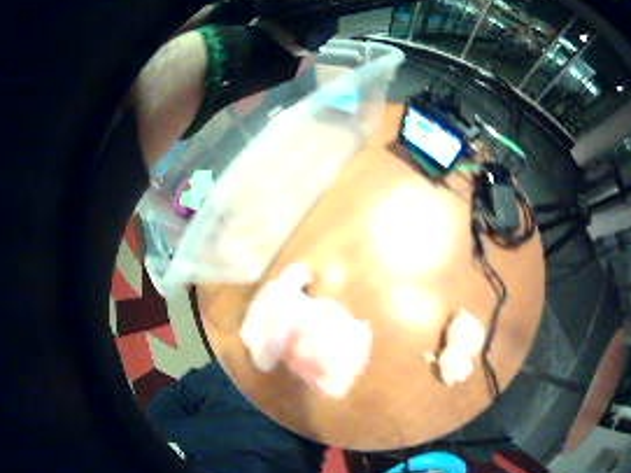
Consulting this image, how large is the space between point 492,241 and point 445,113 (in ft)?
0.801

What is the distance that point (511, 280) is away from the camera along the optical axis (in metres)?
0.203

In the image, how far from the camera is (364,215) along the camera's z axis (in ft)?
1.060

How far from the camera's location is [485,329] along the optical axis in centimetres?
19.8

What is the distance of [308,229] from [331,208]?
0.057 metres

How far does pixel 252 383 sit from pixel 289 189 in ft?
1.244

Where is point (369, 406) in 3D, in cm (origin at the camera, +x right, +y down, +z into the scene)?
(6.2, 28.8, 22.9)

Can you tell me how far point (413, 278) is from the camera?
10.45 inches

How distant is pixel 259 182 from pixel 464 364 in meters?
0.354

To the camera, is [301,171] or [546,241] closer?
[301,171]

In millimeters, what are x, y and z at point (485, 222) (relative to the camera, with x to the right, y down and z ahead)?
(282, -29, 231)

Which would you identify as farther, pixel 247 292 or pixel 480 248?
pixel 247 292

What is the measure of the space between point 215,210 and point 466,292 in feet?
1.187

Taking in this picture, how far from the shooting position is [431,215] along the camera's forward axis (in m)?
0.282

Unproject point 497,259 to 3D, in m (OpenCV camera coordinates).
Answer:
(0.311, 0.039, 0.223)

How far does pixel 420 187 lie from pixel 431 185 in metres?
0.024

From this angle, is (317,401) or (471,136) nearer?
(471,136)

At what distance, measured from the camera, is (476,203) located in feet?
0.804

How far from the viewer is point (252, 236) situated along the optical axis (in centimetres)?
26.3

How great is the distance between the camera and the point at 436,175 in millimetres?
290

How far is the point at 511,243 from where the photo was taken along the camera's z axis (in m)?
0.202
